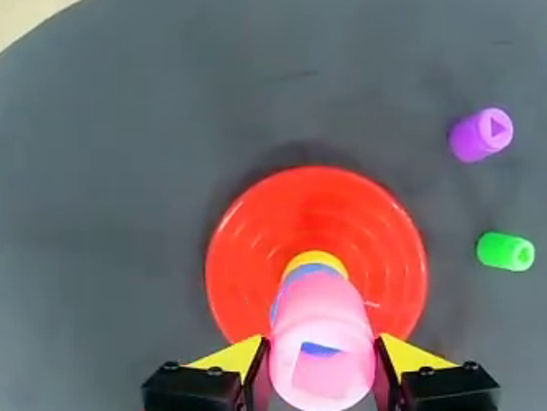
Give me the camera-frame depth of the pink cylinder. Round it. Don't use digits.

Ten centimetres

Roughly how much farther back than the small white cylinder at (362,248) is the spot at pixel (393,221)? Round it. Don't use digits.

Not in the image

